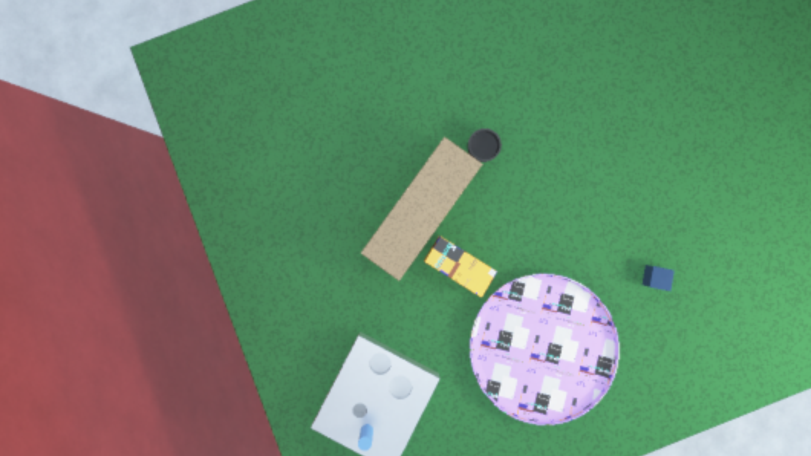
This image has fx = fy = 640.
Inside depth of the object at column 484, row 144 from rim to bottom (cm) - 1.8 centimeters
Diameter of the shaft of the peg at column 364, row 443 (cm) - 1.8 centimeters
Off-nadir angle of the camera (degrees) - 1°
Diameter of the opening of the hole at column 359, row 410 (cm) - 2.0 centimeters
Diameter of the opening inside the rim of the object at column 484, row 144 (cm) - 4.2 centimeters
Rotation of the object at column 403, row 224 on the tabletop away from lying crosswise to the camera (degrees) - 54°
